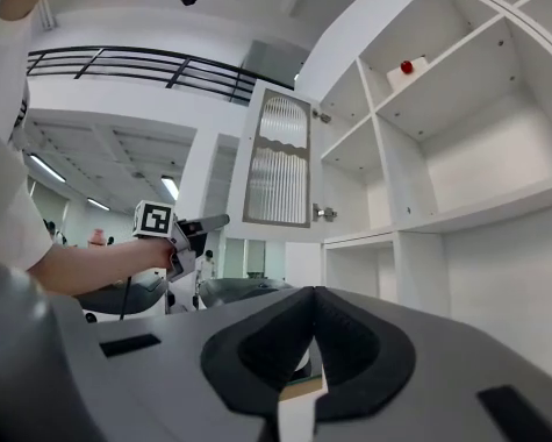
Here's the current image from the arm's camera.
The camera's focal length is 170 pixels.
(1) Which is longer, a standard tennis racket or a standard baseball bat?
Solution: A standard adult baseball bat is usually longer than a tennis racket.
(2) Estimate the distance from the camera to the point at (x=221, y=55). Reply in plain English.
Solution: Depth: 2.25 metres.
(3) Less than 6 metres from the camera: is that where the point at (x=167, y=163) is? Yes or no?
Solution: Yes.
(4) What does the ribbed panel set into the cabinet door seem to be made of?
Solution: Ribbed glass or clear plastic
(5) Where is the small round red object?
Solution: It is on one of the upper shelves of the white unit on the right.
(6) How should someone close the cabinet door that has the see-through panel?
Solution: Push it gently by its frame, keeping fingers clear of the hinges and avoiding pressure on the panel.
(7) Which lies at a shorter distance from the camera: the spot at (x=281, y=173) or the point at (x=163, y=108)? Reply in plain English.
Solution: The spot at (x=281, y=173) is closer to the camera.
